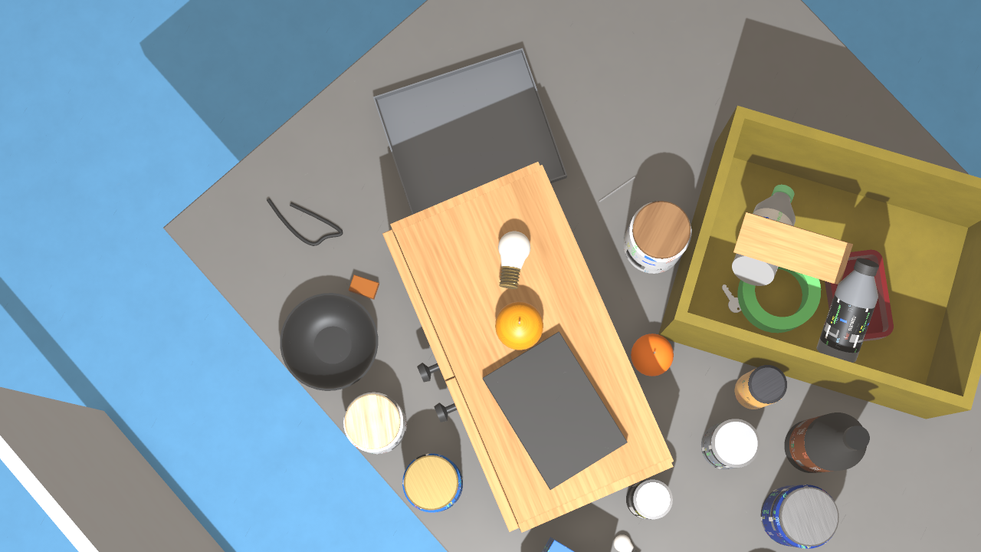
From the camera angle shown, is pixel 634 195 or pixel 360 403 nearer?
pixel 360 403

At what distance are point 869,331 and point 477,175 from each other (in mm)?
610

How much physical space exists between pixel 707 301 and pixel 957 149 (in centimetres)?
103.5

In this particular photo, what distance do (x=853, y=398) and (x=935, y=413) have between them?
13.0cm

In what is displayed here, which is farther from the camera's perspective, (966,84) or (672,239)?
(966,84)

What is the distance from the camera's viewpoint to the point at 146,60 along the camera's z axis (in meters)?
3.119

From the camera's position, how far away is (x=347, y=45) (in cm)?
312.0

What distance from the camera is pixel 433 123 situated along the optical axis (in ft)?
7.629

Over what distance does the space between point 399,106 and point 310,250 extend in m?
0.251

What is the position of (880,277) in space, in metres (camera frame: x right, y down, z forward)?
(0.557, 0.002, 2.252)

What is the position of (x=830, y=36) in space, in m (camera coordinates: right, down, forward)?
(0.504, -0.355, 2.343)

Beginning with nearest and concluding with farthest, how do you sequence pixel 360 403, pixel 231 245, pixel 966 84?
pixel 360 403, pixel 231 245, pixel 966 84

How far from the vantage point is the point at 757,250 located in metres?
2.096

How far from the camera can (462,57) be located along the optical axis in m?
2.343

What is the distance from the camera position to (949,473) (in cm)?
225.0

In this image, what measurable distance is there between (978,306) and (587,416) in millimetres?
549

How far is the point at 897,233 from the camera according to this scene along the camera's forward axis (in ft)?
7.536

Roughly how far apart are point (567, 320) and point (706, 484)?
35.7 centimetres

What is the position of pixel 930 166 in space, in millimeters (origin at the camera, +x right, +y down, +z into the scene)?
(583, -145, 2090)

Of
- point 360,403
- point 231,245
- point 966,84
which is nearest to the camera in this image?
point 360,403

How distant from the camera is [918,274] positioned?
90.09 inches

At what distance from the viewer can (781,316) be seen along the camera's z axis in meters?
2.281
